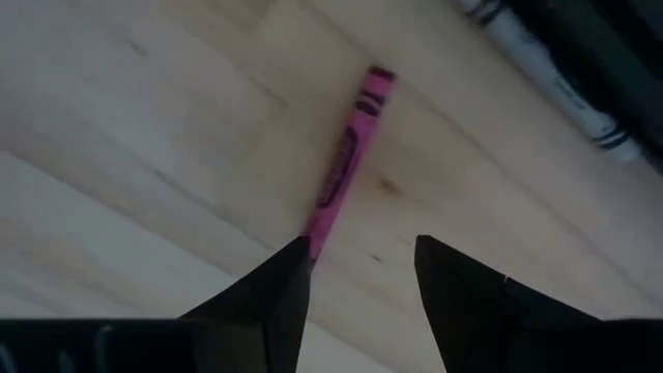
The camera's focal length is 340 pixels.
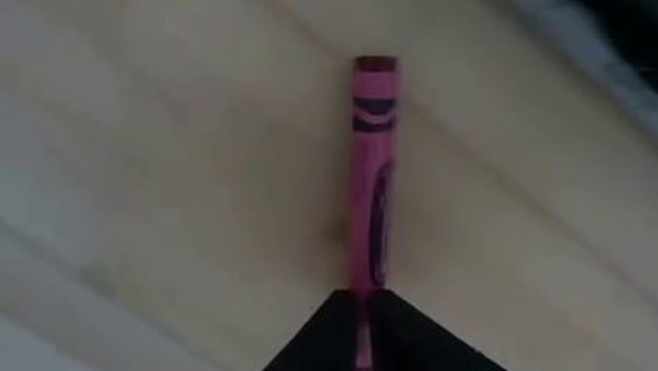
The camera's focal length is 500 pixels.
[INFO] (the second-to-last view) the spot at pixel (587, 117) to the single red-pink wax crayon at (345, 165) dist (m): 0.082
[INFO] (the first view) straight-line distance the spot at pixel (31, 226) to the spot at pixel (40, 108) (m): 0.048
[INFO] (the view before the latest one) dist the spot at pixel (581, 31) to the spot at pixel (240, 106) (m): 0.104
